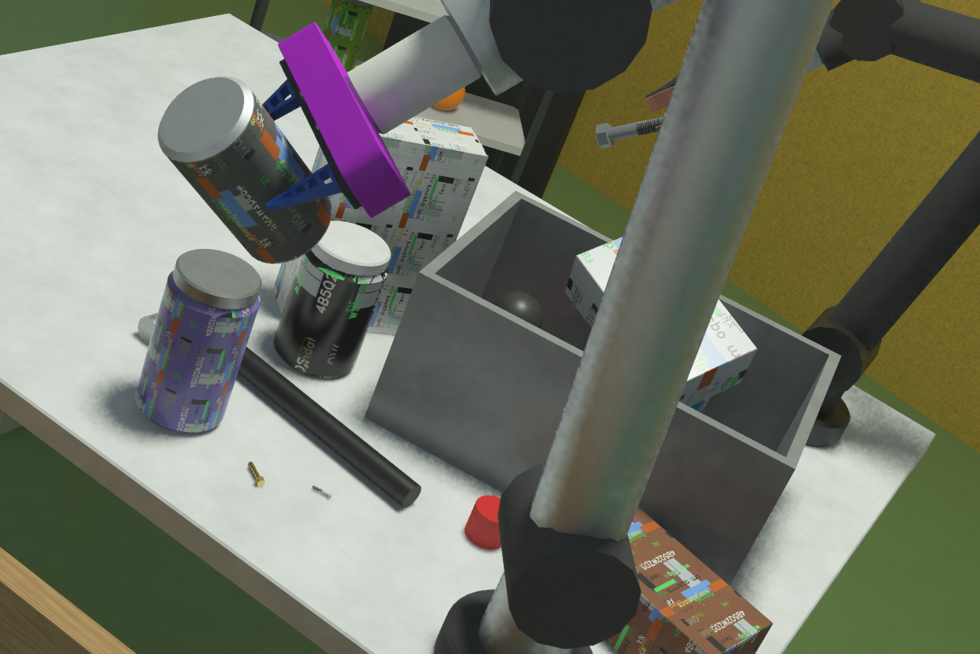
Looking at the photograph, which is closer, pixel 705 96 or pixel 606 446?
pixel 705 96

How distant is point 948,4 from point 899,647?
163.2cm

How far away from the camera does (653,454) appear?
1085mm

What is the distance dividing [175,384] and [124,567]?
1.286 meters

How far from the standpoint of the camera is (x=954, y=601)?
3289 millimetres

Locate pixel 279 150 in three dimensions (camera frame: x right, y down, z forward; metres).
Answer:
(-0.132, -0.110, 0.942)

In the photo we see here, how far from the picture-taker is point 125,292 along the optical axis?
1.496 metres

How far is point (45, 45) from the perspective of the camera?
13.238 feet

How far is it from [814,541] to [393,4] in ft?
5.017

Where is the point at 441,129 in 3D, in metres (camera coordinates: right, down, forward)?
(-0.049, -0.199, 1.519)

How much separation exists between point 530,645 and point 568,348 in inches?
11.86

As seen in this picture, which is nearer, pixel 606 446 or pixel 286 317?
pixel 606 446

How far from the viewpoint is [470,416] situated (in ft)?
4.642

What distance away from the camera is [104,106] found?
1.816 metres

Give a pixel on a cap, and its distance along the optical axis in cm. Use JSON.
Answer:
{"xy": [485, 523], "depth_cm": 134.0}

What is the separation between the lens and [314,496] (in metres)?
1.330

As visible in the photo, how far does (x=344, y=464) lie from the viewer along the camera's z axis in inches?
54.52

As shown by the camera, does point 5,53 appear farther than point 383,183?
Yes
